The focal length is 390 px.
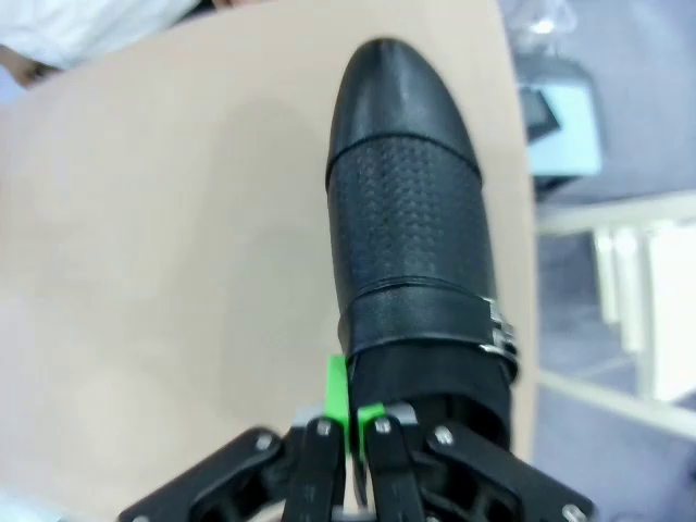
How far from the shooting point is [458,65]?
0.947 ft

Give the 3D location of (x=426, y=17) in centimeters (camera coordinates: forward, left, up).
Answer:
(28.5, -6.8, 21.5)

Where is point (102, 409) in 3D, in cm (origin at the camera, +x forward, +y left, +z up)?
(36.1, 27.1, -15.5)

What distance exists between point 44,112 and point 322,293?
14.89 inches

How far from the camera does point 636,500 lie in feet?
3.940

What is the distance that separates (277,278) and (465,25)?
0.893 ft

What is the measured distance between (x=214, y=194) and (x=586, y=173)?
28.78 inches

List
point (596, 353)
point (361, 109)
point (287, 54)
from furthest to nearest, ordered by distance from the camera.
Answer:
1. point (596, 353)
2. point (287, 54)
3. point (361, 109)

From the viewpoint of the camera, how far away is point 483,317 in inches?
5.44

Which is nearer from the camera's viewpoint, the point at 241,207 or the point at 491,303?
the point at 491,303

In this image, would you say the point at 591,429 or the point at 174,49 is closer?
the point at 174,49

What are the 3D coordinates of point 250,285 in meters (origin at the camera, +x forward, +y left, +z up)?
(0.327, 0.081, -0.013)

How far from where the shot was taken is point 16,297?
1.173 feet

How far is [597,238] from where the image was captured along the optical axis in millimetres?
1023

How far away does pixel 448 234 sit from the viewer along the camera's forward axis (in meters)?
0.149

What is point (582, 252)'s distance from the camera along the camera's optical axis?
3.737 ft

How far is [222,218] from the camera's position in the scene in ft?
1.056

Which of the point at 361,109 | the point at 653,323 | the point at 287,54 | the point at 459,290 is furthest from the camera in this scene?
the point at 653,323

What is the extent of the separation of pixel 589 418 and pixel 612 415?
0.352ft

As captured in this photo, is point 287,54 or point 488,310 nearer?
point 488,310

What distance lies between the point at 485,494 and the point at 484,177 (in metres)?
0.263

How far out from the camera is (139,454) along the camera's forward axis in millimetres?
363

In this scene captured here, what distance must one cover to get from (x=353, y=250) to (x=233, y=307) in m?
0.207
